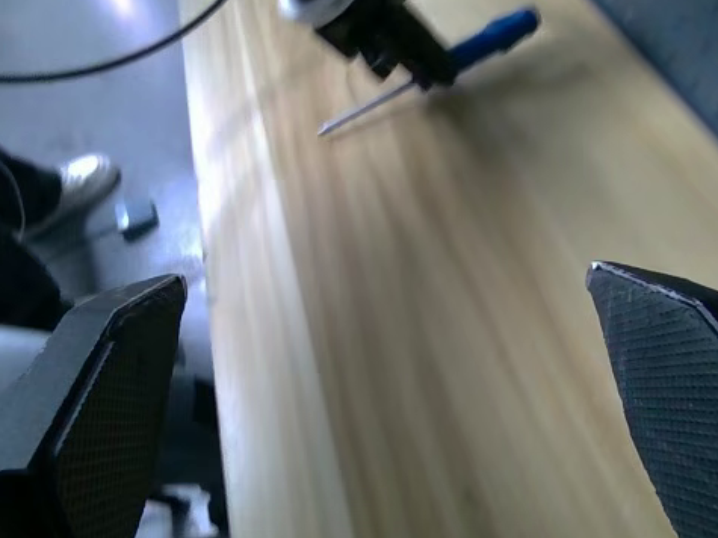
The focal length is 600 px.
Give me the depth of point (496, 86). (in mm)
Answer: 378 millimeters
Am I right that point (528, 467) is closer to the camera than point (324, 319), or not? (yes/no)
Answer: yes
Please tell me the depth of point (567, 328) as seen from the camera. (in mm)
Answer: 283 millimeters
